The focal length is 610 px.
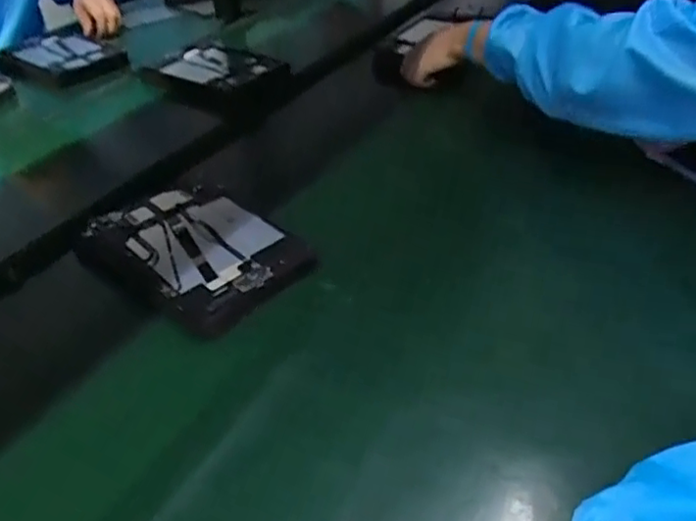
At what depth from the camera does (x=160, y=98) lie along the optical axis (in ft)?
3.538

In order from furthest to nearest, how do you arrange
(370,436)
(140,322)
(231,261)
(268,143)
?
(268,143), (231,261), (140,322), (370,436)

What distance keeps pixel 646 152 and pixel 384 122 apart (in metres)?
0.418

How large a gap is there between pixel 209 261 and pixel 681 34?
0.504 meters

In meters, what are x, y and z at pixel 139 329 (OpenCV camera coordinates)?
(-0.192, 0.064, 0.568)

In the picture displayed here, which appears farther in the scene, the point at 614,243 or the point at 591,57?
the point at 614,243

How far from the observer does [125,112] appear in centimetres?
110.4

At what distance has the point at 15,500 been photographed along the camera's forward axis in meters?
0.463

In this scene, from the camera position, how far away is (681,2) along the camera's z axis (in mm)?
593

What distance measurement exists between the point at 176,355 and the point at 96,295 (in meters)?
0.123

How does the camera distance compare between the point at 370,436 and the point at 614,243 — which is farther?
the point at 614,243

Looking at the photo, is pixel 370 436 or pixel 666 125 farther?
pixel 666 125

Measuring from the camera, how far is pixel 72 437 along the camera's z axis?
497 millimetres

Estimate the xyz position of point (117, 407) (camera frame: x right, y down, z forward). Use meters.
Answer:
(-0.193, 0.123, 0.514)

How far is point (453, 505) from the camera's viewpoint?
43.6cm

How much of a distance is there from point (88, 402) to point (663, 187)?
65.1cm

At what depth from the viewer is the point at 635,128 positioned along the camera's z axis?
0.666 m

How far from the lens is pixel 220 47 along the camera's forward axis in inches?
45.51

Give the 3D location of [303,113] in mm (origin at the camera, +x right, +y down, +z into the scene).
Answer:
(-76, -250, 1044)

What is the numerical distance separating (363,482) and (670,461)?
0.211 meters

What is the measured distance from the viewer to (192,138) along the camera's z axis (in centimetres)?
112.9

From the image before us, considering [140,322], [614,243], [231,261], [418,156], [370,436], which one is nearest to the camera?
[370,436]

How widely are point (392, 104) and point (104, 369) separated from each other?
0.627 metres
